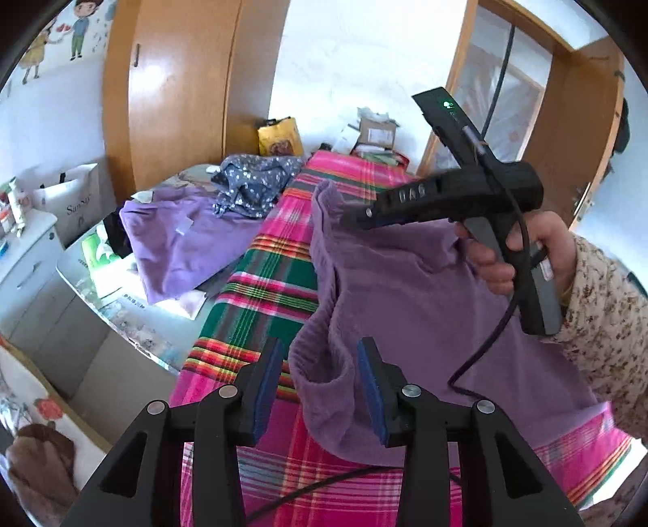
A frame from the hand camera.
For the log: distance between the spot at (280, 291) and the wooden wardrobe @ (178, 93)? Give it in cm.
=> 95.9 cm.
What depth does the camera see the yellow bag @ (280, 137) at? Give it in cm.
=> 118.4 cm.
So how far away from us is the wooden wardrobe @ (178, 93) in this picture? Give it in cm.
=> 62.8 cm.
Farther one, the spot at (374, 184) or the spot at (271, 220)?
=> The spot at (374, 184).
Could you figure out which of the spot at (342, 245) and the spot at (319, 428) is farther away?
=> The spot at (342, 245).
Please compare the spot at (260, 405) and the spot at (285, 400) and say which is nearer to the camera.
=> The spot at (260, 405).
Estimate the distance that separates the spot at (285, 400) and the yellow bag @ (280, 137). Give it in cm.
=> 134.8 cm.
